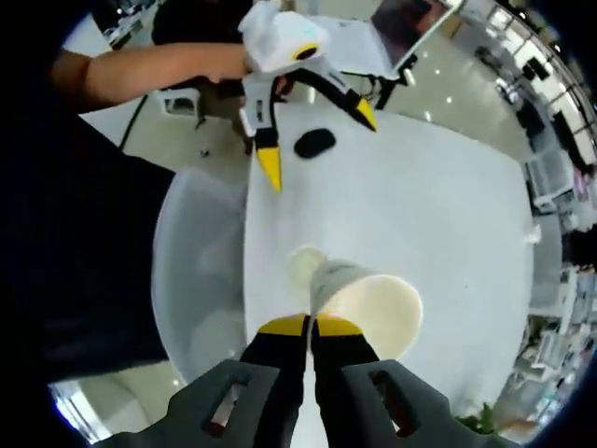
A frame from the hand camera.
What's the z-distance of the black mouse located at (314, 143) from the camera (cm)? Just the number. 42.1
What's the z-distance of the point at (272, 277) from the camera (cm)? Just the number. 39.4
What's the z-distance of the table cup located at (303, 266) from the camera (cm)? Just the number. 40.0
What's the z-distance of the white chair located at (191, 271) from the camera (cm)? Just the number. 32.0
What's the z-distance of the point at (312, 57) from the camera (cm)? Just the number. 14.8
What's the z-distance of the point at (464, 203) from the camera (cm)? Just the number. 44.1
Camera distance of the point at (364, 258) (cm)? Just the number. 40.8
